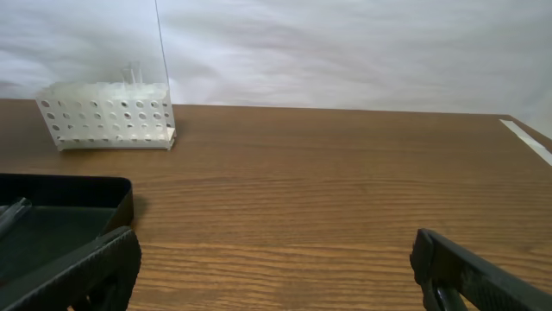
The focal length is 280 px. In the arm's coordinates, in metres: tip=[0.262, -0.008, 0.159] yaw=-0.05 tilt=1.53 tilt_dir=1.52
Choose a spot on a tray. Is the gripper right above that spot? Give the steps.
Tray: pixel (70, 192)
Going straight down, the gripper lands: below the image
Gap right in the image ≈ -0.241 m
Gap up in the image ≈ 0.193 m
Image right, in the arm's axes = (cos(yaw), sin(yaw)) = (cos(-0.05), sin(-0.05)) = (0.999, -0.050)
Image up, in the arm's axes = (-sin(yaw), cos(yaw)) = (0.050, 0.999)
Move = gap right × image right + gap up × image up = -0.241 × (0.999, -0.050) + 0.193 × (0.050, 0.999) = (-0.231, 0.205) m
New position = tip + move = (0.262, -0.008) + (-0.231, 0.205) = (0.031, 0.197) m
Length of the move = √((-0.231)² + 0.205²) = 0.309 m
Lined up (within 0.02 m)? 0.309 ≥ 0.02, so no
